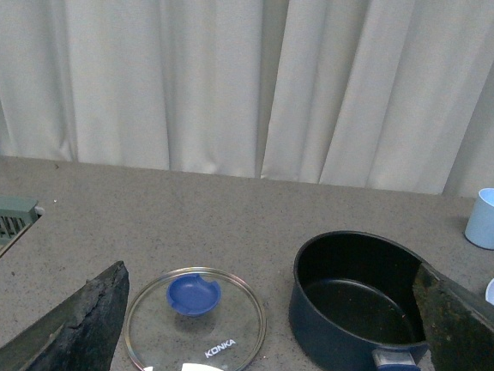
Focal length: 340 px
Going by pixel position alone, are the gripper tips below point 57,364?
no
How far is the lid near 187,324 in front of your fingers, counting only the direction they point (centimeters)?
21 cm
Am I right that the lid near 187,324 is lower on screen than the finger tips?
yes
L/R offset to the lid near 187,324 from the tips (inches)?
left 3 in
